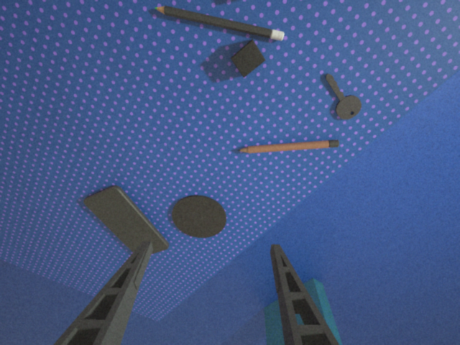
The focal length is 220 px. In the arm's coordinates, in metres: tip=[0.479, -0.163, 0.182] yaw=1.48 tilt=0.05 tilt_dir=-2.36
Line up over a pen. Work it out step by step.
Pen: at (291, 146)
Where the gripper would land: (229, 131)
Gap right in the image: about 0.078 m
Gap up in the image: about -0.013 m
Image right, in the arm's axes = (cos(yaw), sin(yaw)) = (cos(1.48), sin(1.48)) = (0.091, 0.996)
Image up, in the arm's axes = (-sin(yaw), cos(yaw)) = (-0.996, 0.091)
Move = gap right * image right + gap up * image up = 0.078 * (0.091, 0.996) + (-0.013) * (-0.996, 0.091) = (0.020, 0.077) m
New position = tip + move = (0.479, -0.163) + (0.020, 0.077) = (0.499, -0.086) m
Length of the move = sqrt(0.020^2 + 0.077^2) = 0.080 m
Lined up before moving (within 0.02 m)? 0.080 >= 0.02, so no
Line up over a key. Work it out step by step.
Key: at (344, 101)
Where the gripper would land: (229, 131)
Gap right in the image: about 0.128 m
Gap up in the image: about 0.041 m
Image right, in the arm's axes = (cos(yaw), sin(yaw)) = (cos(1.48), sin(1.48)) = (0.091, 0.996)
Image up, in the arm's axes = (-sin(yaw), cos(yaw)) = (-0.996, 0.091)
Move = gap right * image right + gap up * image up = 0.128 * (0.091, 0.996) + 0.041 * (-0.996, 0.091) = (-0.029, 0.131) m
New position = tip + move = (0.479, -0.163) + (-0.029, 0.131) = (0.450, -0.032) m
Length of the move = sqrt((-0.029)^2 + 0.131^2) = 0.134 m
Lined up before moving (within 0.02 m)? 0.134 >= 0.02, so no
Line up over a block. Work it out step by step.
Block: at (248, 58)
Where the gripper would land: (229, 131)
Gap right in the image: about 0.020 m
Gap up in the image: about 0.082 m
Image right, in the arm's axes = (cos(yaw), sin(yaw)) = (cos(1.48), sin(1.48)) = (0.091, 0.996)
Image up, in the arm's axes = (-sin(yaw), cos(yaw)) = (-0.996, 0.091)
Move = gap right * image right + gap up * image up = 0.020 * (0.091, 0.996) + 0.082 * (-0.996, 0.091) = (-0.080, 0.027) m
New position = tip + move = (0.479, -0.163) + (-0.080, 0.027) = (0.399, -0.136) m
Length of the move = sqrt((-0.080)^2 + 0.027^2) = 0.084 m
Lined up before moving (within 0.02 m)? 0.084 >= 0.02, so no
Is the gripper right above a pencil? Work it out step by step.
Pencil: at (221, 22)
Where the gripper would land: (229, 131)
Gap right in the image: about -0.008 m
Gap up in the image: about 0.112 m
Image right, in the arm's axes = (cos(yaw), sin(yaw)) = (cos(1.48), sin(1.48)) = (0.091, 0.996)
Image up, in the arm's axes = (-sin(yaw), cos(yaw)) = (-0.996, 0.091)
Move = gap right * image right + gap up * image up = -0.008 * (0.091, 0.996) + 0.112 * (-0.996, 0.091) = (-0.112, 0.002) m
New position = tip + move = (0.479, -0.163) + (-0.112, 0.002) = (0.367, -0.161) m
Length of the move = sqrt((-0.112)^2 + 0.002^2) = 0.112 m
Lined up (within 0.02 m)? 0.112 >= 0.02, so no
